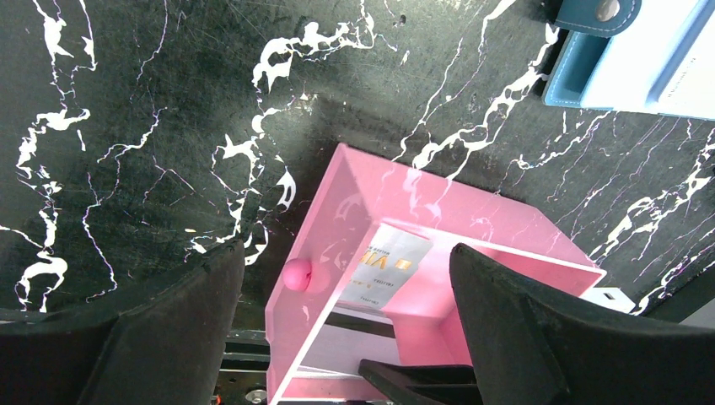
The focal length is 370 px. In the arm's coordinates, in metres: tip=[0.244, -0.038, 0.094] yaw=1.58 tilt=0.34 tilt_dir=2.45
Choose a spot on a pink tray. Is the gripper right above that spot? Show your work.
Pink tray: pixel (373, 191)
Spot straight below the gripper: (315, 158)
Offset right in the image ≈ 0.023 m
Offset up in the image ≈ 0.001 m
Image right, in the arm's axes = (cos(yaw), sin(yaw)) = (cos(1.58), sin(1.58)) = (-0.009, 1.000)
Image up, in the arm's axes = (-sin(yaw), cos(yaw)) = (-1.000, -0.009)
Move = offset right × image right + offset up × image up = 0.023 × (-0.009, 1.000) + 0.001 × (-1.000, -0.009) = (-0.001, 0.023) m
Goal = tip + move = (0.244, -0.038) + (-0.001, 0.023) = (0.243, -0.015) m
Distance to move = √((-0.001)² + 0.023²) = 0.023 m
Lined up (within 0.02 m)? 0.023 ≥ 0.02, so no
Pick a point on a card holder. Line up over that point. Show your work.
Card holder: pixel (637, 59)
Spot straight below the gripper: (315, 158)
Offset right in the image ≈ 0.183 m
Offset up in the image ≈ 0.051 m
Image right, in the arm's axes = (cos(yaw), sin(yaw)) = (cos(1.58), sin(1.58)) = (-0.009, 1.000)
Image up, in the arm's axes = (-sin(yaw), cos(yaw)) = (-1.000, -0.009)
Move = offset right × image right + offset up × image up = 0.183 × (-0.009, 1.000) + 0.051 × (-1.000, -0.009) = (-0.053, 0.183) m
Goal = tip + move = (0.244, -0.038) + (-0.053, 0.183) = (0.191, 0.145) m
Distance to move = √((-0.053)² + 0.183²) = 0.191 m
Lined up before moving (within 0.02 m)? 0.191 ≥ 0.02, so no
